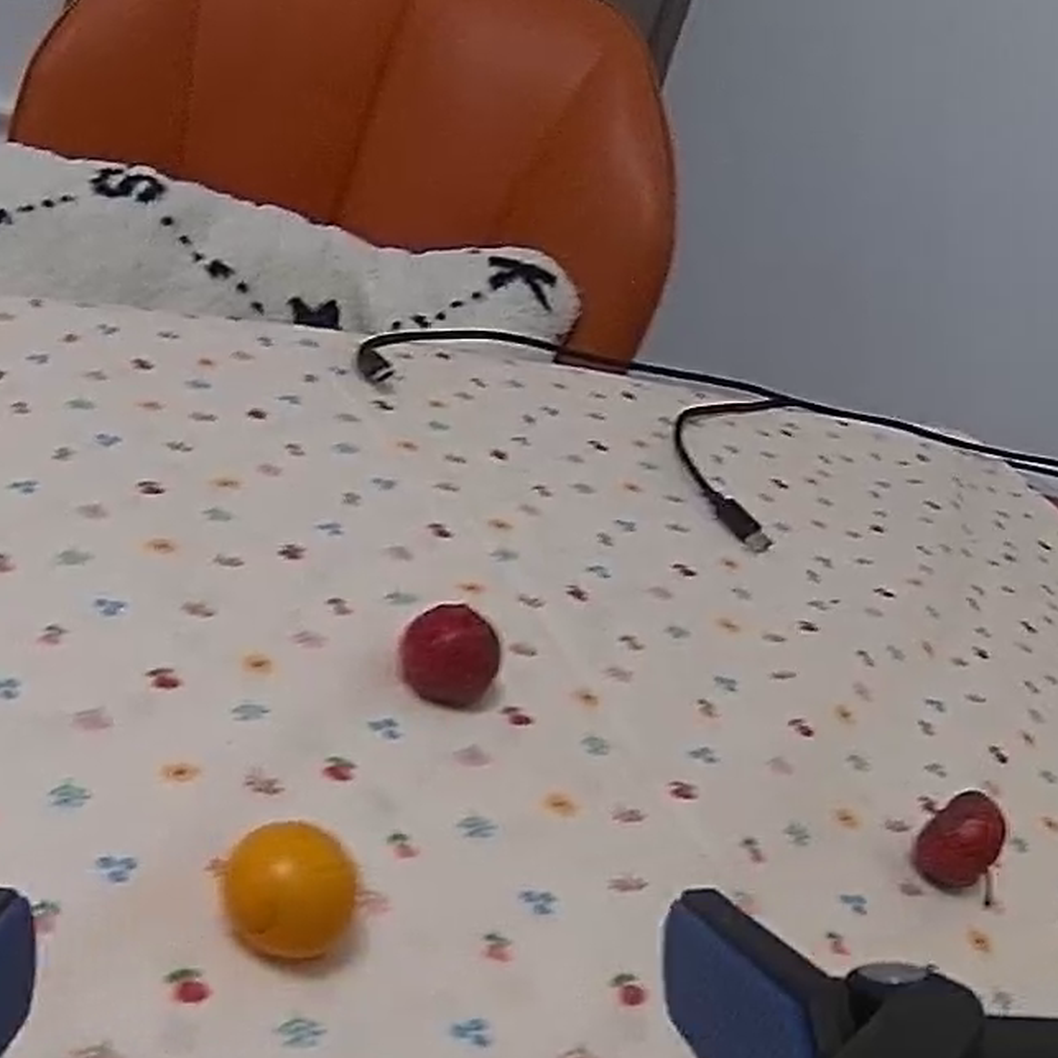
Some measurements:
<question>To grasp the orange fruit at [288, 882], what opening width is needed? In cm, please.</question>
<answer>2.5</answer>
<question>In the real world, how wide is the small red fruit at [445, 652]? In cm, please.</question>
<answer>2.5</answer>
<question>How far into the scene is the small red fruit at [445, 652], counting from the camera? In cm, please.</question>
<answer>29.6</answer>
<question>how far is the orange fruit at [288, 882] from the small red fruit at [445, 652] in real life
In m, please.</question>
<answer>0.097</answer>
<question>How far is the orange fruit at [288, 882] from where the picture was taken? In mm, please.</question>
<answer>213</answer>
